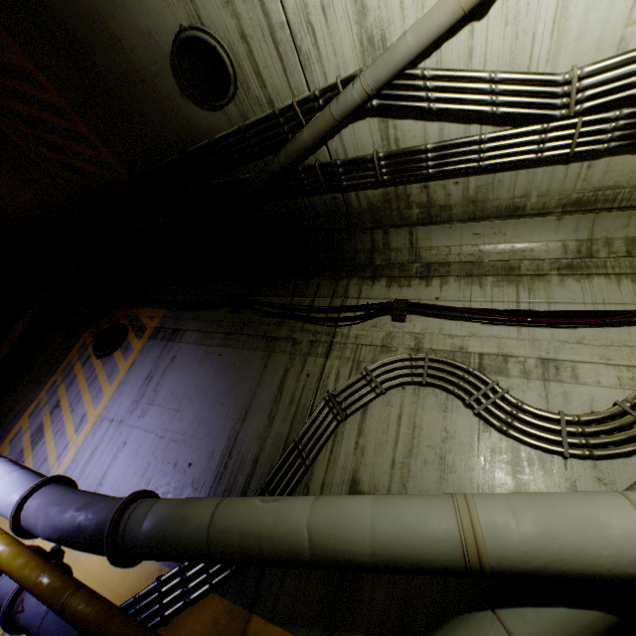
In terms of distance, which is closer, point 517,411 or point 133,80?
point 517,411

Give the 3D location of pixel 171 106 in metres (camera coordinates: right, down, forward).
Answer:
(-2.09, -3.01, 4.53)

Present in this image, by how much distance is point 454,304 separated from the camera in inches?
178

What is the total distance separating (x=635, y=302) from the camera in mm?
3732

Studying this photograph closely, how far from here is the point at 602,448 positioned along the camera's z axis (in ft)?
9.90

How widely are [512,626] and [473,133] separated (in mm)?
4575

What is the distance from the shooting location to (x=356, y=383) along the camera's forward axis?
428cm

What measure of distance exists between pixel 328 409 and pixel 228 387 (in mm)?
1774

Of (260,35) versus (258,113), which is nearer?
(260,35)

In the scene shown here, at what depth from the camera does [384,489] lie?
137 inches

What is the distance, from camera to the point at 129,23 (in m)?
3.79

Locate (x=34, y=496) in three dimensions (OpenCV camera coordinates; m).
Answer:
(-3.11, 1.96, 3.49)

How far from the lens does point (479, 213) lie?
458 cm

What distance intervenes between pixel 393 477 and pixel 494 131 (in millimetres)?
4064

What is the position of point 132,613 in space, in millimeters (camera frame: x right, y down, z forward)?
(-2058, 3283, 3531)

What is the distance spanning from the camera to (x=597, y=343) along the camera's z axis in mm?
3617

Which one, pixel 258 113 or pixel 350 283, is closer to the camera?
pixel 258 113

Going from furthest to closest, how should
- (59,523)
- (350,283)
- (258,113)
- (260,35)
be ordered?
(350,283) → (258,113) → (260,35) → (59,523)

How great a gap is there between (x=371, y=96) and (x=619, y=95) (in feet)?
7.73

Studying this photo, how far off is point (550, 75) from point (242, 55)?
10.7 ft

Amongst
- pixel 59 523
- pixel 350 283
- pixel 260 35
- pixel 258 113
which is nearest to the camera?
pixel 59 523

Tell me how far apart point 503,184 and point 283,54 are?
123 inches

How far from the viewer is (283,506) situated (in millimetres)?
2621
